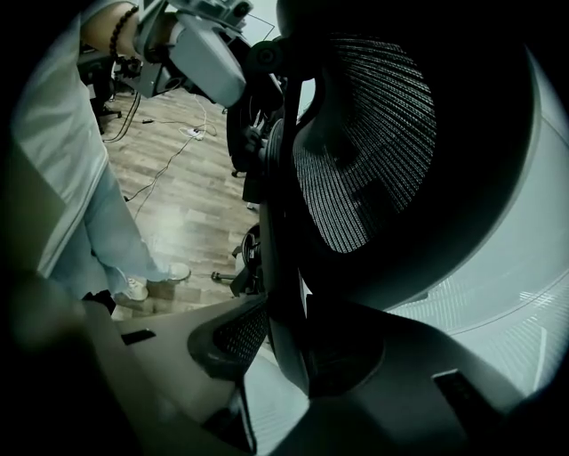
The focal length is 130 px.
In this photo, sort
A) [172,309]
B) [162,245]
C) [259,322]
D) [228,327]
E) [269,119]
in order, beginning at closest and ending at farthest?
[228,327]
[259,322]
[172,309]
[162,245]
[269,119]

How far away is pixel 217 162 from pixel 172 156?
486mm

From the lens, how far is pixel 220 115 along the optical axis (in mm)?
1756

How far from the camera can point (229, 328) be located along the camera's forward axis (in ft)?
0.192

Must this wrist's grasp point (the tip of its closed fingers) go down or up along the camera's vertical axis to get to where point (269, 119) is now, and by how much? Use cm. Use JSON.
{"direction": "up", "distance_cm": 98.6}

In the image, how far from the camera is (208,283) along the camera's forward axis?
839 mm

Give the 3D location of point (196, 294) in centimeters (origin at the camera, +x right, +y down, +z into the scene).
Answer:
(-61.4, 45.3, 76.0)

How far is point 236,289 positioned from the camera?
1.874 feet

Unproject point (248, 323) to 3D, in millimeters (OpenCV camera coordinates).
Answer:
(-25, 63, 76)

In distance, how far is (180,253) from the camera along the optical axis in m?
0.802

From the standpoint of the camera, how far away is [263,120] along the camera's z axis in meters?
1.023

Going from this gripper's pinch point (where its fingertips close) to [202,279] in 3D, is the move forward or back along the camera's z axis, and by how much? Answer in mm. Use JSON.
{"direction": "forward", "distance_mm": 719}

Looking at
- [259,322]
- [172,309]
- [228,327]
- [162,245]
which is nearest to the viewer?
[228,327]

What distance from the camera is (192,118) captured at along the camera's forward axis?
1.377 m

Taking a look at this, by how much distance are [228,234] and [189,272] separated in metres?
0.428

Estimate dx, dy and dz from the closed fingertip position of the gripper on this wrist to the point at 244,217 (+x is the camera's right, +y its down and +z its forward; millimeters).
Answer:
(-391, -151, 1157)

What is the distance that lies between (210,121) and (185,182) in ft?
4.370

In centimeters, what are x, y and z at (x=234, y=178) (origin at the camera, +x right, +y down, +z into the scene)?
(-58.0, -55.1, 139.7)

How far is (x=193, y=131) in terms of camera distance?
1.301 metres

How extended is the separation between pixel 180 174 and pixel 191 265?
2.830ft

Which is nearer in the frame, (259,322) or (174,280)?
(259,322)

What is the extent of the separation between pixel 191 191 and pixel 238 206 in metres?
0.461

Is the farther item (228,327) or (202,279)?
(202,279)

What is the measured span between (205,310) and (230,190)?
4.634 feet

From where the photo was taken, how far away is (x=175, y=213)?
2.882 feet

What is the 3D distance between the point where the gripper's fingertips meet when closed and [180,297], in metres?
0.993

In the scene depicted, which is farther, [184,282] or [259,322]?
[184,282]
